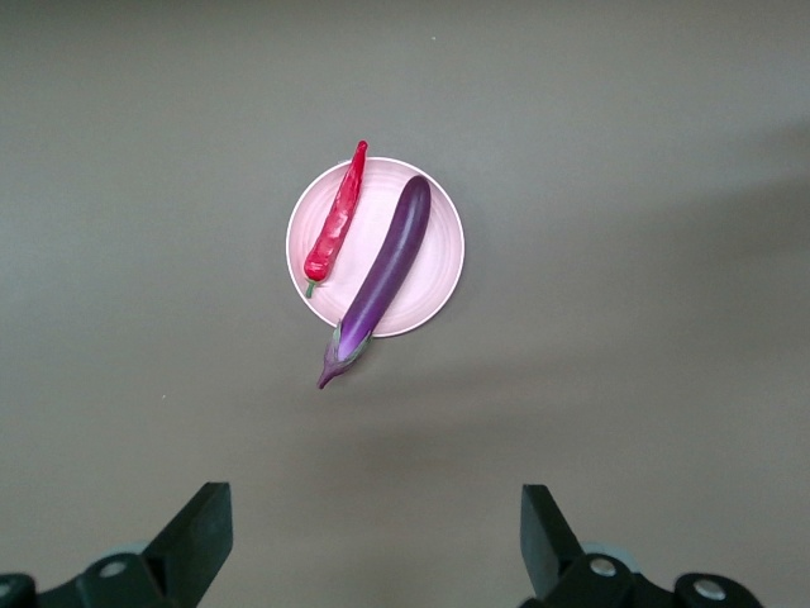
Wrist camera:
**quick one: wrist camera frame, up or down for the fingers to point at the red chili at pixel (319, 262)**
Up.

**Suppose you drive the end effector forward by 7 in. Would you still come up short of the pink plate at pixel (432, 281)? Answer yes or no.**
Yes.

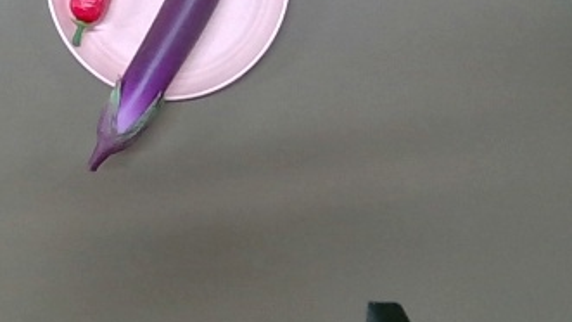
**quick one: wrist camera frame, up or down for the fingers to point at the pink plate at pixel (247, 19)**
Up.

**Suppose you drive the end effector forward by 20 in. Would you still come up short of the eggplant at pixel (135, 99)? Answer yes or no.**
No.

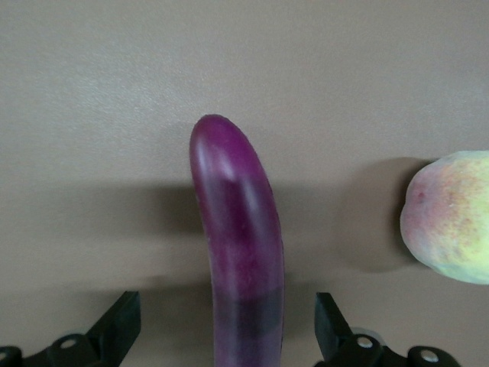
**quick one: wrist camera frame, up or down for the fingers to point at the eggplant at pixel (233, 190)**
Up.

